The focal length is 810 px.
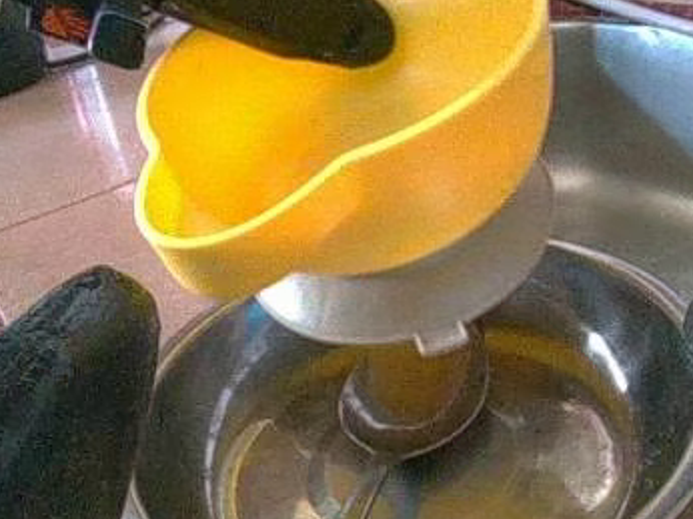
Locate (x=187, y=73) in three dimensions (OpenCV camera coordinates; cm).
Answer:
(-4.3, -5.0, 22.1)

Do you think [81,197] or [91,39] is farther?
[81,197]

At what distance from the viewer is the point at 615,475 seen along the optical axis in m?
0.199

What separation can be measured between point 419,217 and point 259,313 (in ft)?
0.302

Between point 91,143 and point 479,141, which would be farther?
point 91,143

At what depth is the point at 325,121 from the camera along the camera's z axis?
24.0 cm

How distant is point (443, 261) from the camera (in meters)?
0.198

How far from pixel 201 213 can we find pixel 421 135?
0.074 m

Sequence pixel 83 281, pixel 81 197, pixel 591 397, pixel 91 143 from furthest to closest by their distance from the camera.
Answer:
1. pixel 91 143
2. pixel 81 197
3. pixel 591 397
4. pixel 83 281

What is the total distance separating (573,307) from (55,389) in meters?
0.185

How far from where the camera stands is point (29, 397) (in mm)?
69

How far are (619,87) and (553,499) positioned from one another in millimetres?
464

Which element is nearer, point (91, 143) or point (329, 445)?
point (329, 445)

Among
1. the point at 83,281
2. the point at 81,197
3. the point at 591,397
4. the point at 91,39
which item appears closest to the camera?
the point at 83,281

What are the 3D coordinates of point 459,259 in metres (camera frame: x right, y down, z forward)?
(0.028, 0.000, 0.199)

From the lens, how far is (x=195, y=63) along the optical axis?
0.734 feet

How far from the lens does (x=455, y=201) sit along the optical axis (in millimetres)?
174

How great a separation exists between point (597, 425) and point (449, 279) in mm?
59

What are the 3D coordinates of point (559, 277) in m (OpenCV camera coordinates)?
(0.062, 0.005, 0.236)

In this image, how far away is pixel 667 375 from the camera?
200mm

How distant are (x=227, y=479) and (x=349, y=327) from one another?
0.057 metres

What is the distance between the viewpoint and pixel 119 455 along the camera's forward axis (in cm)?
8.4

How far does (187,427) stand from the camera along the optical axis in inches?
8.99
